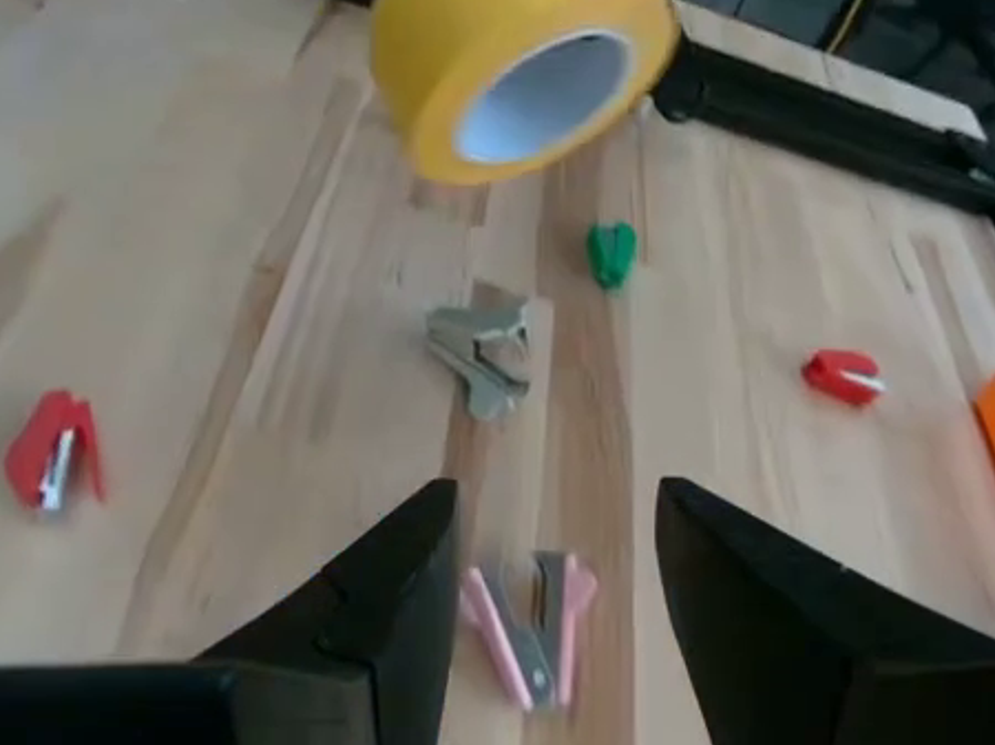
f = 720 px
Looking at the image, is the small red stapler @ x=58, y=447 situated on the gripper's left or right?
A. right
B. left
B
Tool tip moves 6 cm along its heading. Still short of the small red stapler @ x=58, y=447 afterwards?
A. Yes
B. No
A
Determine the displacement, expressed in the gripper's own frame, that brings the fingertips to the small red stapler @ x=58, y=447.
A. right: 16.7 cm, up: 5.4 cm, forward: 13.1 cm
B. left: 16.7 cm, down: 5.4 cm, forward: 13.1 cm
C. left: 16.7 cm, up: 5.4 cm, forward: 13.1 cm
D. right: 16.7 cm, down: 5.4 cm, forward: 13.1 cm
B
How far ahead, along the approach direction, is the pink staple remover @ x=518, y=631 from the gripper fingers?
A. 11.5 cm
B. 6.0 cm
A
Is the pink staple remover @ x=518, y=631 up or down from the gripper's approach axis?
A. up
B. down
B
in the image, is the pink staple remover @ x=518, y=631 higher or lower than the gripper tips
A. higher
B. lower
B
